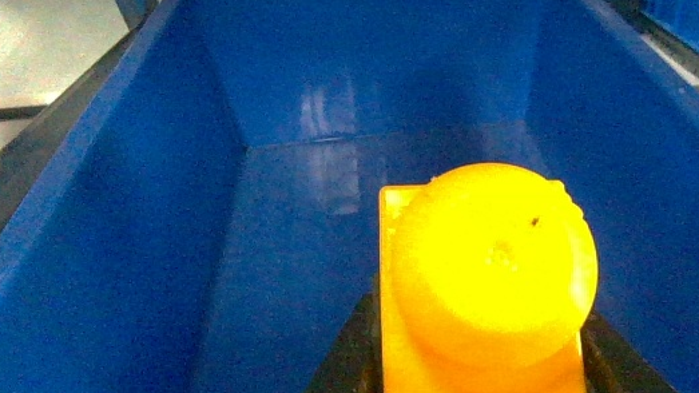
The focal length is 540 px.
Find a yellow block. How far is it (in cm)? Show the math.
Position in the image: (489, 261)
Endpoints: (383, 338), (578, 332)
Size in the image = sqrt((578 - 383)**2 + (338 - 332)**2) = 195 px
True size ~ 2.7 cm
Distance = focal length * true size / size in the image = 540 * 2.7 / 195 = 7.5 cm
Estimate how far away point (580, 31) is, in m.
0.428
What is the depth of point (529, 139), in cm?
56.7
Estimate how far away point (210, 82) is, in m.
0.503
